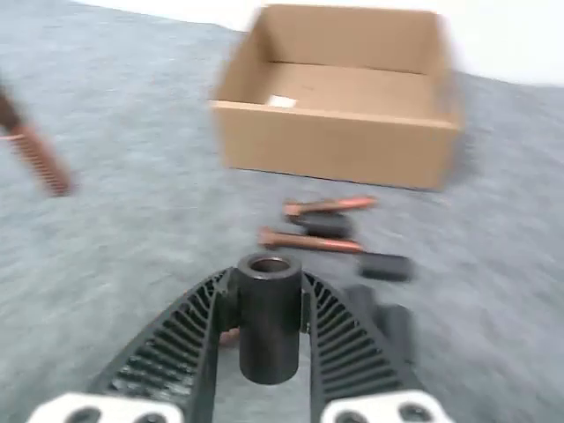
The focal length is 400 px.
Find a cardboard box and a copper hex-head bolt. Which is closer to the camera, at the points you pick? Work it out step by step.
Cardboard box: pixel (331, 92), depth ~ 42.6 cm
Copper hex-head bolt: pixel (294, 209), depth ~ 30.7 cm
Compare the depths: 30.7 < 42.6
Answer: copper hex-head bolt
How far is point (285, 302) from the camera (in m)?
0.120
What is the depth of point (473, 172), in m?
0.351
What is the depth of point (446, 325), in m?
0.263
